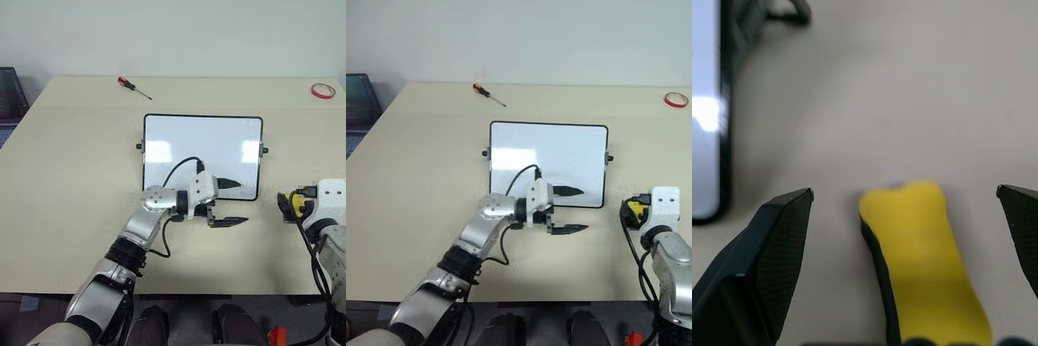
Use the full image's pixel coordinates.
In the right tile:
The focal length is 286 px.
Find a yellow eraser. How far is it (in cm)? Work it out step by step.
Location: (925, 259)
Edge pixels: (890, 281), (960, 258)
Apparent span = √((960 - 890)² + (281 - 258)²) = 74 px
Physical span ≈ 3.4 cm
Distance = focal length · physical span / apparent span = 286 · 3.4 / 74 = 13.1 cm
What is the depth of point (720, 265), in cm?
6.1
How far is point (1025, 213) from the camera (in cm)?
8.6
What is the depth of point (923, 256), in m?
0.125
